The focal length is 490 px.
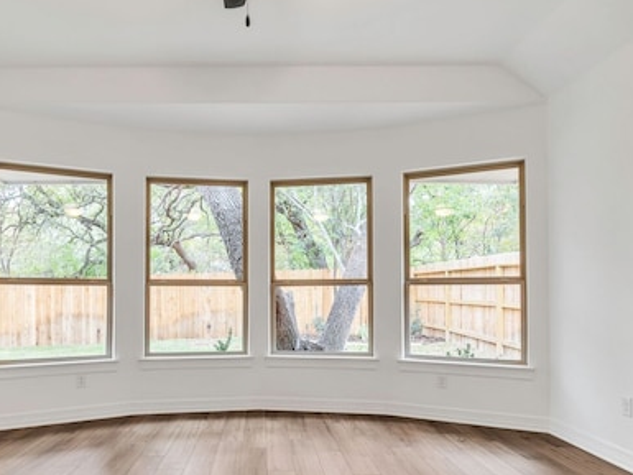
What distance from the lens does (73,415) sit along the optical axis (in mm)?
4120

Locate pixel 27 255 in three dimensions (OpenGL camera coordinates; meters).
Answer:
(-2.61, -0.16, -4.17)

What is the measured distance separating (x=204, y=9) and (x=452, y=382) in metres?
3.66

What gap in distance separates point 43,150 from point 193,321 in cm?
209

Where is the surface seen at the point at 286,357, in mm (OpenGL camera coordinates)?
(-305, -1199, -4792)

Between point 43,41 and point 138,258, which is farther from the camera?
point 138,258

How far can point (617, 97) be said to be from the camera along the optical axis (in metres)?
3.74

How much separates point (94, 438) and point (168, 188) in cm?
242

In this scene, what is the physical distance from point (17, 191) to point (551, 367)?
16.0ft

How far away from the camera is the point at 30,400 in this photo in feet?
13.0

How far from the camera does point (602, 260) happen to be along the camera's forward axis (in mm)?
3781

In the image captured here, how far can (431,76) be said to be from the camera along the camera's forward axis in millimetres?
4384

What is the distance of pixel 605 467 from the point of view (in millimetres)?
3432

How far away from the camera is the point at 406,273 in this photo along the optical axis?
4.84 metres

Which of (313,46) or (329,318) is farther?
(329,318)

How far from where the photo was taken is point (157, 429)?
12.9 feet

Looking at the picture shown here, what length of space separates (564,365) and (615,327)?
64cm

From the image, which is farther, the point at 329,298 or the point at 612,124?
the point at 329,298

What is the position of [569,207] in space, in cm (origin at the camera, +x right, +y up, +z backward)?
(197, 21, -418)

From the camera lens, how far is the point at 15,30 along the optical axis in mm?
3477

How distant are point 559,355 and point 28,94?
4.88 metres
